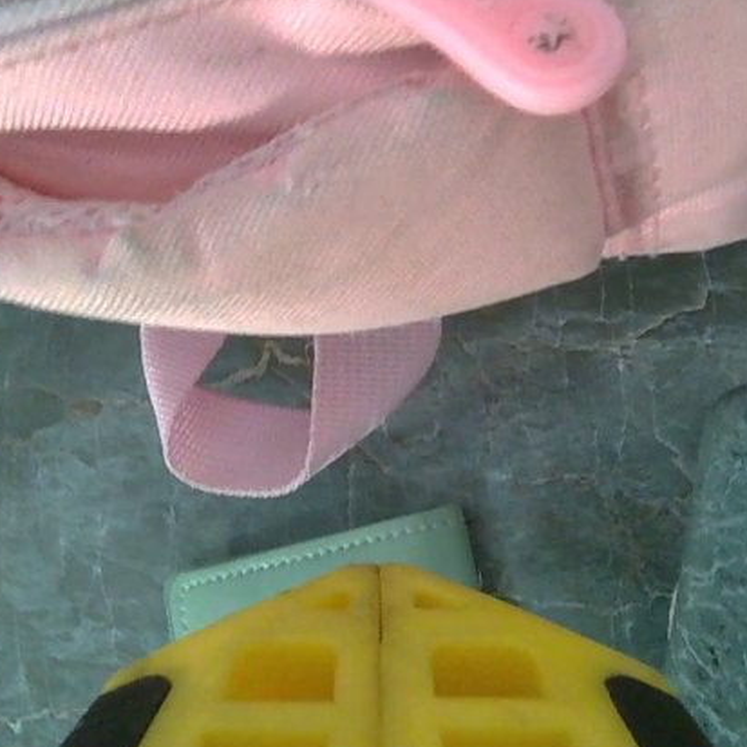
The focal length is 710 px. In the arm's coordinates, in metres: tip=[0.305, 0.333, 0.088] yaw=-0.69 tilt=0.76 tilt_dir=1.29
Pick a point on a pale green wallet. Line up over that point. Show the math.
Pale green wallet: pixel (427, 539)
Going straight down, the gripper lands at: (497, 559)
Offset right in the picture ≈ -0.012 m
Offset up in the picture ≈ 0.004 m
Picture right, in the arm's axes = (cos(yaw), sin(yaw)) = (cos(-0.69), sin(-0.69)) = (0.771, -0.637)
Picture up, in the arm's axes = (-sin(yaw), cos(yaw)) = (0.637, 0.771)
Move = offset right × picture right + offset up × picture up = -0.012 × (0.771, -0.637) + 0.004 × (0.637, 0.771) = (-0.007, 0.011) m
New position = tip + move = (0.305, 0.333) + (-0.007, 0.011) = (0.298, 0.344) m
Distance to move = √((-0.007)² + 0.011²) = 0.013 m
Lined up before moving (within 0.02 m)? 0.013 < 0.02, so yes
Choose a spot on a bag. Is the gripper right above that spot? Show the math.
Bag: pixel (404, 131)
Going straight down, the gripper lands at: (497, 559)
Offset right in the picture ≈ 0.010 m, after correcting for the viewing angle (in raw pixels, the point is left of the landing spot)
Offset up in the picture ≈ 0.055 m
Picture right, in the arm's axes = (cos(yaw), sin(yaw)) = (cos(-0.69), sin(-0.69)) = (0.771, -0.637)
Picture up, in the arm's axes = (-sin(yaw), cos(yaw)) = (0.637, 0.771)
Move = offset right × picture right + offset up × picture up = 0.010 × (0.771, -0.637) + 0.055 × (0.637, 0.771) = (0.043, 0.036) m
New position = tip + move = (0.305, 0.333) + (0.043, 0.036) = (0.348, 0.369) m
Distance to move = √(0.043² + 0.036²) = 0.056 m
Lined up (within 0.02 m)? 0.056 ≥ 0.02, so no
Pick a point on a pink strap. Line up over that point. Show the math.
Pink strap: pixel (226, 444)
Going straight down, the gripper lands at: (497, 559)
Offset right in the picture ≈ -0.052 m
Offset up in the picture ≈ 0.025 m
Picture right, in the arm's axes = (cos(yaw), sin(yaw)) = (cos(-0.69), sin(-0.69)) = (0.771, -0.637)
Picture up, in the arm's axes = (-sin(yaw), cos(yaw)) = (0.637, 0.771)
Move = offset right × picture right + offset up × picture up = -0.052 × (0.771, -0.637) + 0.025 × (0.637, 0.771) = (-0.024, 0.052) m
New position = tip + move = (0.305, 0.333) + (-0.024, 0.052) = (0.281, 0.385) m
Distance to move = √((-0.024)² + 0.052²) = 0.057 m
Lined up before moving (within 0.02 m)? 0.057 ≥ 0.02, so no
